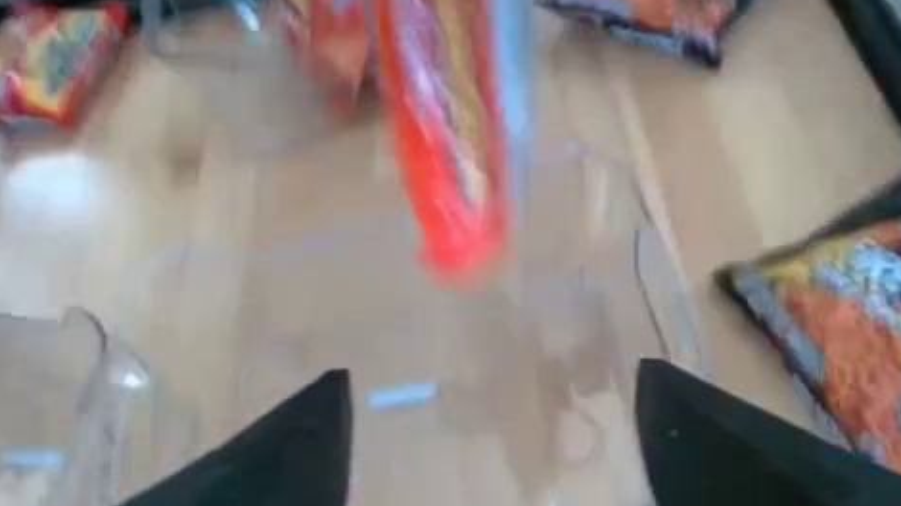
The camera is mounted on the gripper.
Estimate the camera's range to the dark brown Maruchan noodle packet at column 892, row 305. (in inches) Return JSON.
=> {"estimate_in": 11.7}
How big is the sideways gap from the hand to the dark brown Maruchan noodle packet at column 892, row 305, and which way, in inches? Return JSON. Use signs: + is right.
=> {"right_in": 8.4}
